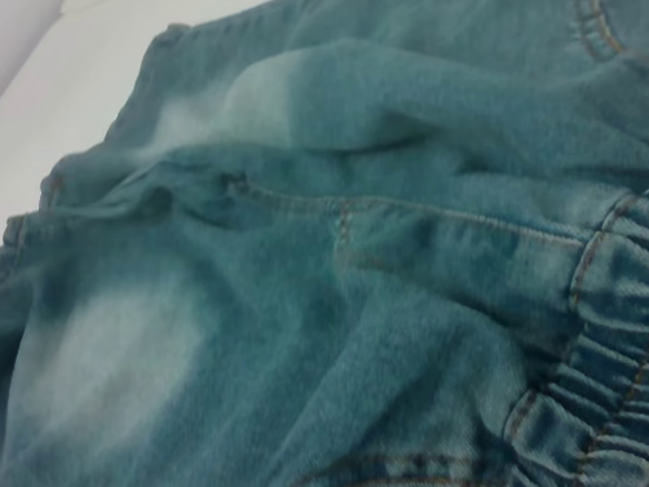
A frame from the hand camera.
how much further is the point at (177, 159) than the gathered waist seen at (635, 377) from the cam
No need to be exact. Use a full sentence.
With the gathered waist seen at (635, 377) set to zero depth, the point at (177, 159) sits at 20 centimeters.
how much further is the point at (29, 339) than the point at (480, 379) from the cam
No need to be exact. Use a full sentence.
With the point at (480, 379) set to zero depth, the point at (29, 339) sits at 23 centimeters.
how much further is the point at (29, 362) than the point at (173, 393) from the cam
No need to be exact. Use a full sentence.
With the point at (173, 393) set to zero depth, the point at (29, 362) sits at 11 centimeters.
how much further is the point at (52, 386) than the point at (419, 43) from the cam
No need to be exact. Use a full sentence.
With the point at (419, 43) set to zero depth, the point at (52, 386) sits at 6 centimeters.
What's the straight distance from the gathered waist seen at (635, 377) over to the point at (29, 362)? No need to be exact. Use a full sentence.
The gathered waist seen at (635, 377) and the point at (29, 362) sit about 36 centimeters from each other.
